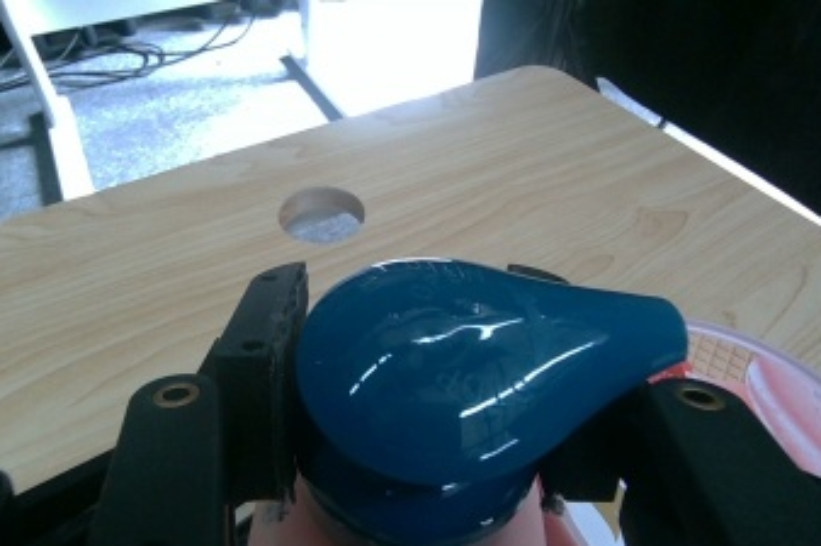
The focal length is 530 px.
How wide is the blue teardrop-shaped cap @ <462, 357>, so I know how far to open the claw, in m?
0.045 metres
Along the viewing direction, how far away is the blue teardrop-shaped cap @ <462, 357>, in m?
0.073 metres
